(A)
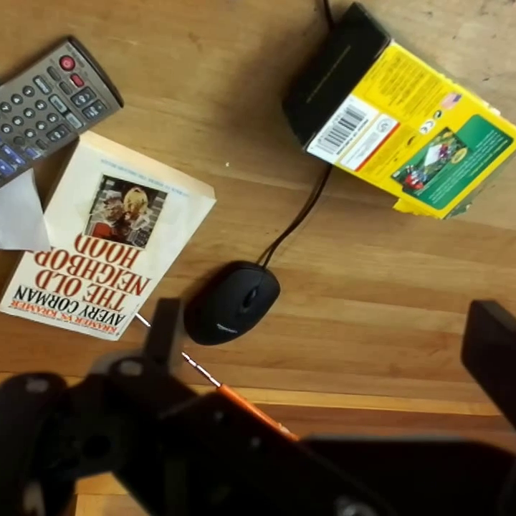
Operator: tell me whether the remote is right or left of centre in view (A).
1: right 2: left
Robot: 2
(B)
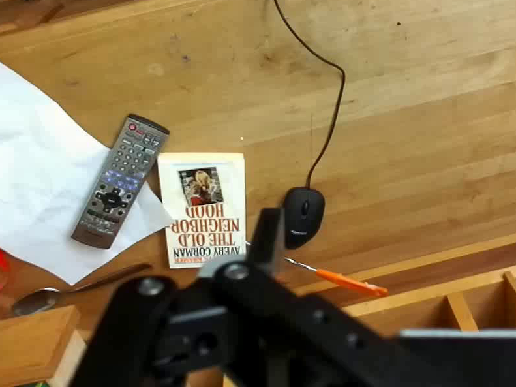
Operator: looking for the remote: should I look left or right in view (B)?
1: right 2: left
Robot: 2
